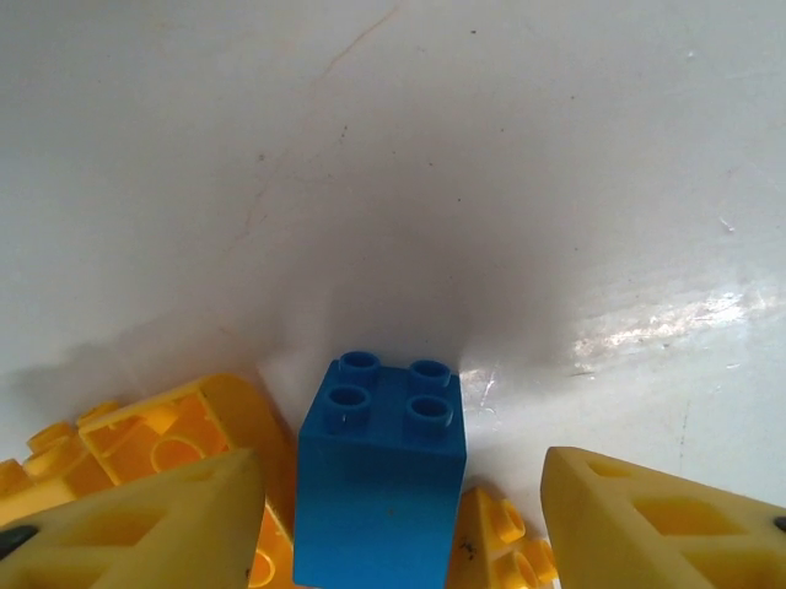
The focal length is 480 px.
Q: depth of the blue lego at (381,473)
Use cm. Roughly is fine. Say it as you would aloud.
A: nine centimetres
